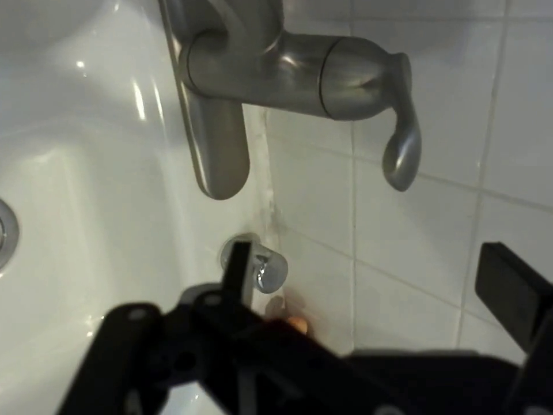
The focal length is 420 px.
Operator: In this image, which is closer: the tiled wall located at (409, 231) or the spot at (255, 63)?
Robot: the spot at (255, 63)
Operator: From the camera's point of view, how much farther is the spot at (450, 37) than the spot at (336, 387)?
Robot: 19.6 centimeters
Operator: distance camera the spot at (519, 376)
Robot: 7.7 centimeters
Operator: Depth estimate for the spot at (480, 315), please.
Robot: 33.6 centimeters
